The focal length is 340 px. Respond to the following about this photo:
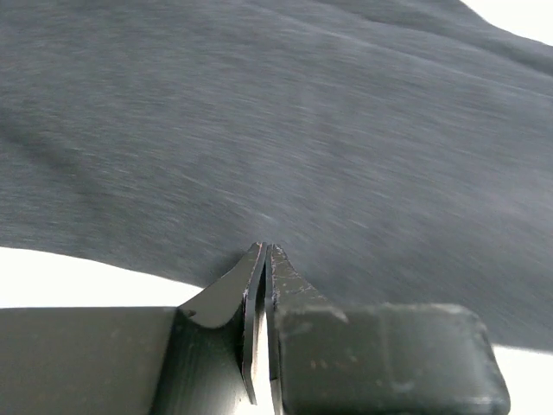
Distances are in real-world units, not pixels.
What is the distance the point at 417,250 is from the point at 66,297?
208 millimetres

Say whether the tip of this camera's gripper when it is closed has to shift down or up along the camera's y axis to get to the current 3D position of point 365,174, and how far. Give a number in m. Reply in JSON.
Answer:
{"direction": "up", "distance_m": 0.038}

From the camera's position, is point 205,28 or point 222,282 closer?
point 222,282

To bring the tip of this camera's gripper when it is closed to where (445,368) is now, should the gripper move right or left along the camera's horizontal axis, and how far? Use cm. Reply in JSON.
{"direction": "right", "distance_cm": 2.0}

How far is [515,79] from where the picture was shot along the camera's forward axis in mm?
231

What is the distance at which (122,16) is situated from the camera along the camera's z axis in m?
0.161

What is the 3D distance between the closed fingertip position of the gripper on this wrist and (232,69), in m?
0.097

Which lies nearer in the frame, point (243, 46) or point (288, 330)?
point (288, 330)

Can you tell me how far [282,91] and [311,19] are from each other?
47 millimetres

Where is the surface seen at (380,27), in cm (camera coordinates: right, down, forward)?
(6.2, -11.3, 20.4)

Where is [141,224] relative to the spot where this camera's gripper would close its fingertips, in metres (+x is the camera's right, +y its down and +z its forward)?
(-0.066, -0.010, 0.026)

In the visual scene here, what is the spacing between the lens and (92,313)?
33 mm

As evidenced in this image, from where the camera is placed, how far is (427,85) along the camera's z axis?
21.0cm

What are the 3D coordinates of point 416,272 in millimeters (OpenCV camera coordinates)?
(94, 41, 229)

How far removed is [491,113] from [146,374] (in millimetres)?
259

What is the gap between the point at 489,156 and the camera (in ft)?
0.730

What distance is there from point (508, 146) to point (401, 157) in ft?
0.284

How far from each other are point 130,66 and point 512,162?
0.243 metres

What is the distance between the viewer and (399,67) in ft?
0.673

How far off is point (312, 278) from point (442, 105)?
13.7 cm

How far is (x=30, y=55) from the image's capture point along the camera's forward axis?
15.0cm

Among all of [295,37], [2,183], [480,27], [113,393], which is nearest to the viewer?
[113,393]

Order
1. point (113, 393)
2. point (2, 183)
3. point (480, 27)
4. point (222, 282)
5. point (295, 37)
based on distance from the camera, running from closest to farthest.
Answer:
point (113, 393) < point (222, 282) < point (2, 183) < point (295, 37) < point (480, 27)

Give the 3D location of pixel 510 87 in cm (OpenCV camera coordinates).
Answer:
(15.9, -8.6, 23.0)

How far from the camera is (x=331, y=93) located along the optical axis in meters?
0.193

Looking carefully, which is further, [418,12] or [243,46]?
[418,12]

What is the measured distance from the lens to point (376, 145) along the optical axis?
0.198 metres
